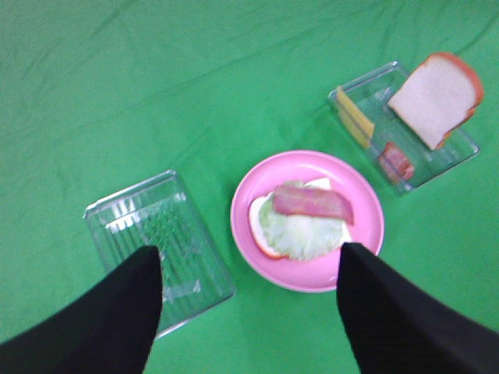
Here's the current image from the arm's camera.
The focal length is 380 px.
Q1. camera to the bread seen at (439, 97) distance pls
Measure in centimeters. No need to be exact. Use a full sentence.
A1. The distance between the lens and the bread seen at (439, 97) is 52 centimeters.

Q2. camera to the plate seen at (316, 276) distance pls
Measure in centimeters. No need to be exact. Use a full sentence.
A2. The distance between the lens and the plate seen at (316, 276) is 48 centimeters.

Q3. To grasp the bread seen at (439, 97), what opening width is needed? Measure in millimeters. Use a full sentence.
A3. The bread seen at (439, 97) measures 113 millimeters across.

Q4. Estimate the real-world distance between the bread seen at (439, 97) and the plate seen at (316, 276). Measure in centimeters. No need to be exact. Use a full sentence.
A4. The actual distance between the bread seen at (439, 97) and the plate seen at (316, 276) is close to 29 centimeters.

